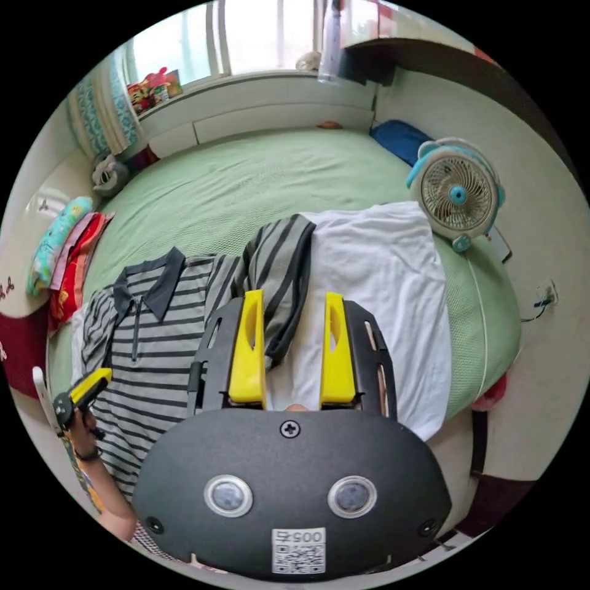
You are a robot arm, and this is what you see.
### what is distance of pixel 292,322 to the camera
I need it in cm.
Approximately 17.7 centimeters.

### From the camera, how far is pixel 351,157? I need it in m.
Approximately 0.598 meters.

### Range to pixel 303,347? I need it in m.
Approximately 0.178 meters.

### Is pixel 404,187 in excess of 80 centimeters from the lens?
No.

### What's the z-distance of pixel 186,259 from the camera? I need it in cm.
Approximately 37.2 centimeters.

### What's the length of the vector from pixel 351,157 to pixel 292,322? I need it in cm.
Approximately 83.4 centimeters.

